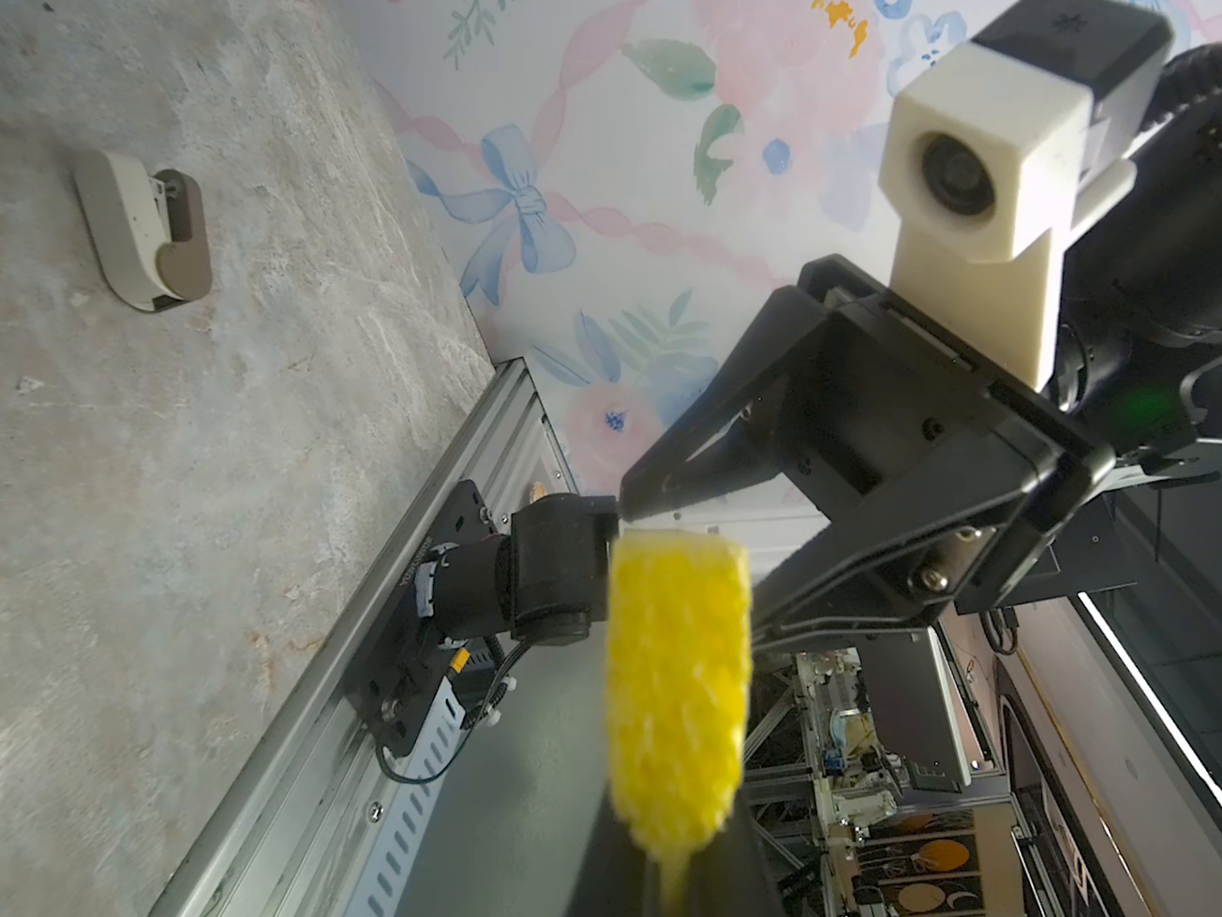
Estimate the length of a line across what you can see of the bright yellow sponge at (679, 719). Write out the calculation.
Actual size ≈ 1.5 cm
Opposite edges: (608, 719), (745, 719)
Apparent size = 745 − 608 = 137 px
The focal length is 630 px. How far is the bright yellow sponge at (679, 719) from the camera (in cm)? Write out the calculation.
Distance = focal length × actual size ÷ apparent size = 630 × 1.5 ÷ 137 = 6.9 cm
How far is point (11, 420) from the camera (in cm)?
23.9
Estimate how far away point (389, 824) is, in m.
0.377
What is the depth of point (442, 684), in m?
0.457
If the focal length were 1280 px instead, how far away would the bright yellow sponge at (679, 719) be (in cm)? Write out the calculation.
Distance = focal length × actual size ÷ apparent size = 1280 × 1.5 ÷ 137 = 14.0 cm
